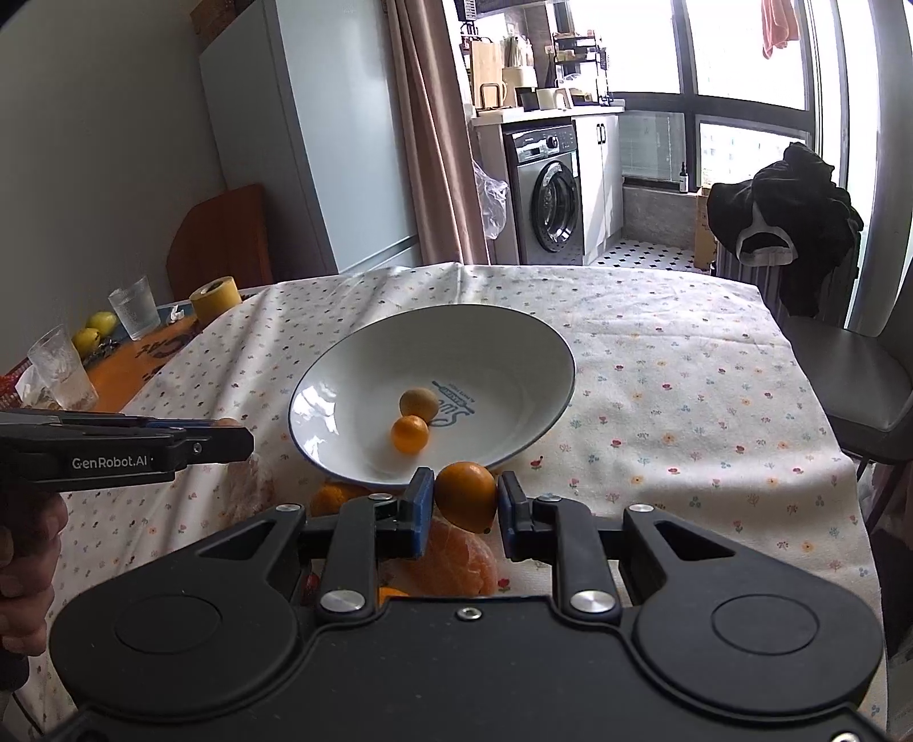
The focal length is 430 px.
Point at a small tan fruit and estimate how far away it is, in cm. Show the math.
Position in the image: (419, 402)
Edges: (400, 397), (438, 410)
Size in the image = √((438 - 400)² + (410 - 397)²) = 40 px
Actual size ≈ 2.9 cm
Depth = focal length · actual size / size in the image = 430 · 2.9 / 40 = 31.2 cm
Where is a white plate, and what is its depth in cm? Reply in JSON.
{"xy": [513, 337], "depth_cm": 34.9}
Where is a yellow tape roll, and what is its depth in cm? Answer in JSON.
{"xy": [213, 297], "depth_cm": 55.8}
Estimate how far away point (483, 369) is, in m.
0.350
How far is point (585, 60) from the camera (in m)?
2.087
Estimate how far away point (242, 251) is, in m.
1.060
